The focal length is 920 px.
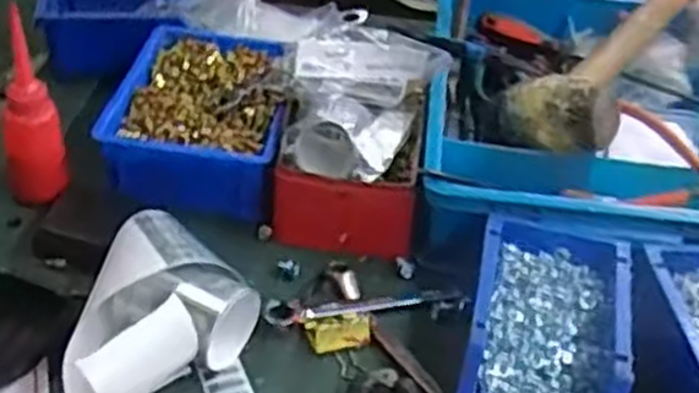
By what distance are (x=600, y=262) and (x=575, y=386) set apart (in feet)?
0.349

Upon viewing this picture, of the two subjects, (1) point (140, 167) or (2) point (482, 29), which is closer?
(1) point (140, 167)

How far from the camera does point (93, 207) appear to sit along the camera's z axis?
0.771 metres

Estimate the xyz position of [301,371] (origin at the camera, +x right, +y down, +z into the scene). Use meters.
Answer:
(-0.034, 0.123, 0.645)

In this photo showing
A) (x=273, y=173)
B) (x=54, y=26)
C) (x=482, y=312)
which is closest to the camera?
(x=482, y=312)

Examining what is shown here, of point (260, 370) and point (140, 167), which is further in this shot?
point (140, 167)

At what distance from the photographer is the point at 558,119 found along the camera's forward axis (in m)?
0.764

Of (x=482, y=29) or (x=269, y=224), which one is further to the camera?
(x=482, y=29)

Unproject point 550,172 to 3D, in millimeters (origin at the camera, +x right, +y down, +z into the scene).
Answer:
(169, -21, 784)

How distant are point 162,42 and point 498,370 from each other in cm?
47.3

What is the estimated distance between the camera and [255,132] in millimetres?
779

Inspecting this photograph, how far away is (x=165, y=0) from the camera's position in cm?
97.1

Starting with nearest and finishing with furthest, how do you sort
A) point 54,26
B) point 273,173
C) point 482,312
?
point 482,312
point 273,173
point 54,26

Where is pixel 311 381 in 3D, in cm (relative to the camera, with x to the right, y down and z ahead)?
(-2.7, 12.9, 63.9)

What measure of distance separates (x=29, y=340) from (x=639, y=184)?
50.3 centimetres

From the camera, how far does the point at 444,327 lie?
699 mm

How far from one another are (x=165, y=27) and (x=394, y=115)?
25.1 centimetres

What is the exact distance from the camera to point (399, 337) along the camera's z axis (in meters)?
0.677

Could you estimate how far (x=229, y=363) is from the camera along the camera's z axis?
0.634m

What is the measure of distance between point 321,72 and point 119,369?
321 mm

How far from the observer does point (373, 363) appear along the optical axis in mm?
650

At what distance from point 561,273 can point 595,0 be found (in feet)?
1.389

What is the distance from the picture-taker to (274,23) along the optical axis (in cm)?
90.9
